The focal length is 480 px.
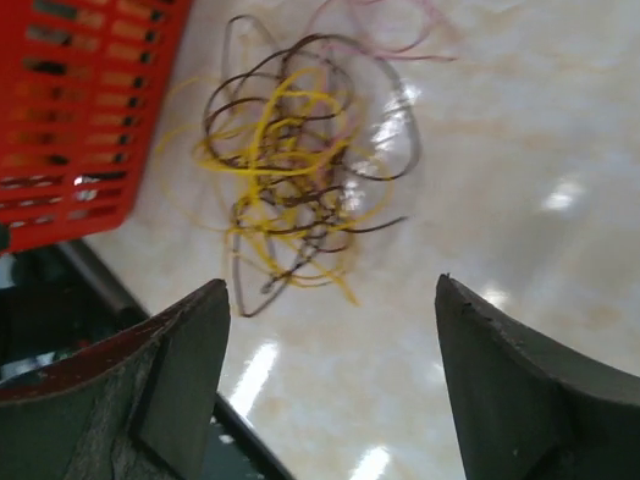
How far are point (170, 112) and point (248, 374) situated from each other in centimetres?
20.3

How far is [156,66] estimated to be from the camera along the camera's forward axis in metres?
0.341

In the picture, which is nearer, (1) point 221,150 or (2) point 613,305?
(2) point 613,305

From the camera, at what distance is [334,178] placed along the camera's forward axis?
29.0 cm

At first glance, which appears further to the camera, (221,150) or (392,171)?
(221,150)

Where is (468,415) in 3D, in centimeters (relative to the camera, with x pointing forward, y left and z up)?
(11.2, -3.5, -4.1)

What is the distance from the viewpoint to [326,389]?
0.307 meters

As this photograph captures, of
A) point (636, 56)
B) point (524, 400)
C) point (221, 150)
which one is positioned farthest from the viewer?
point (221, 150)

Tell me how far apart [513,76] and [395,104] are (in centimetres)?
6.5

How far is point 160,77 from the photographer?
349 millimetres

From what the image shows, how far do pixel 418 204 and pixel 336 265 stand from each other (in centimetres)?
6.5

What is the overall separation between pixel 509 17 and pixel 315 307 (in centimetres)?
19.8

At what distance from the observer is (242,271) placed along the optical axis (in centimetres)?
33.9

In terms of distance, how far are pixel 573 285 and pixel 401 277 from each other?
90 millimetres

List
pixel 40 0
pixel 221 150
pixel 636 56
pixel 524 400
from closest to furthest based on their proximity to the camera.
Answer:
pixel 524 400 → pixel 636 56 → pixel 40 0 → pixel 221 150

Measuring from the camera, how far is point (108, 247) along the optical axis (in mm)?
423

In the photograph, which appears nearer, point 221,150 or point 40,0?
point 40,0

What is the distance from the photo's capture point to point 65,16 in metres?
0.278

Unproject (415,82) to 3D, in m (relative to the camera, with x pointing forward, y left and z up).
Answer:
(0.258, -0.053, 0.087)

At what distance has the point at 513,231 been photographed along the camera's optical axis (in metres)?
0.236

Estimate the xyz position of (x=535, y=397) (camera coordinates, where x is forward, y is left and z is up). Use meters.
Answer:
(0.074, -0.034, -0.025)

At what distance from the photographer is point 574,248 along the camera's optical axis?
0.221 meters

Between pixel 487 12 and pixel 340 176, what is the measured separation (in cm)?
11.9
